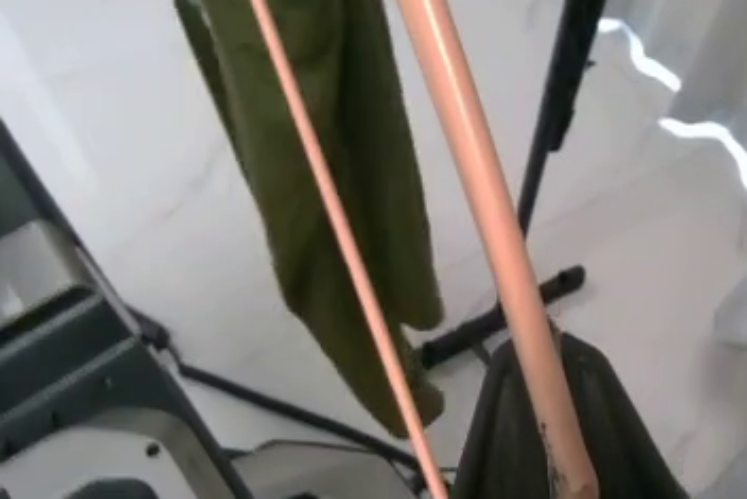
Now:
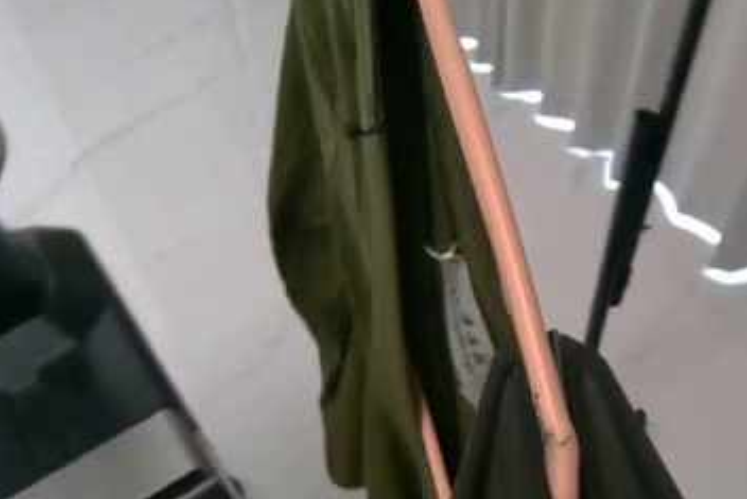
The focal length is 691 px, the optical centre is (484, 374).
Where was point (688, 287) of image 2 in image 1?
[640, 139]
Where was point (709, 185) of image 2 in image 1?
[677, 28]
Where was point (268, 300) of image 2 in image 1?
[197, 133]
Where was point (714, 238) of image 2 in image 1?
[675, 87]
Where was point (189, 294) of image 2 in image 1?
[103, 122]
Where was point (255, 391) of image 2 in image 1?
[180, 232]
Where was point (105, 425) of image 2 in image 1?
out of view
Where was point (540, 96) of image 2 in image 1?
out of view
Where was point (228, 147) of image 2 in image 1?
out of view
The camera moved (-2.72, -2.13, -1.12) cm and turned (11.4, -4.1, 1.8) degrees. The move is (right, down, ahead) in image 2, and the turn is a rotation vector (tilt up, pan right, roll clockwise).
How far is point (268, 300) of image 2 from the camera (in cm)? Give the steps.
Same point in image 1: (197, 133)
Lens distortion: small
With the camera's turn undone = (197, 133) rotated by (-11.4, 4.1, -1.8) degrees = (260, 291)
Disparity in y = 291 - 300 = -9 px, too small to triangulate
Depth by eye ≈ 149.2 cm
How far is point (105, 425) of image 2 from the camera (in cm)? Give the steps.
Same point in image 1: out of view, so can't triangulate
Depth by eye ≈ 42.1 cm
